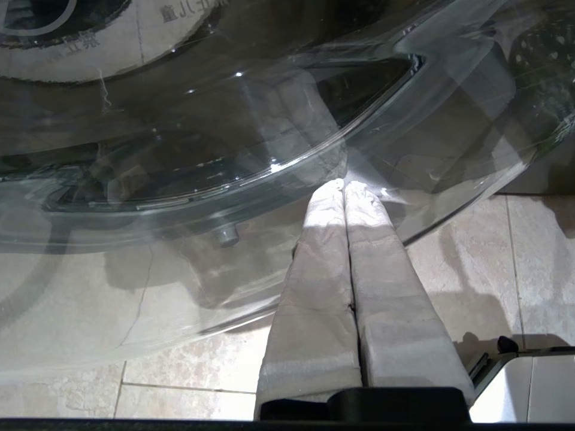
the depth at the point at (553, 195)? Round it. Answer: 74cm
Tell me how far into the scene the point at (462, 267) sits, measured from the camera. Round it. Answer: 71cm
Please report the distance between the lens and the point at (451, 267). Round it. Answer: 71cm
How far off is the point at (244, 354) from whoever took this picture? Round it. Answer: 67cm
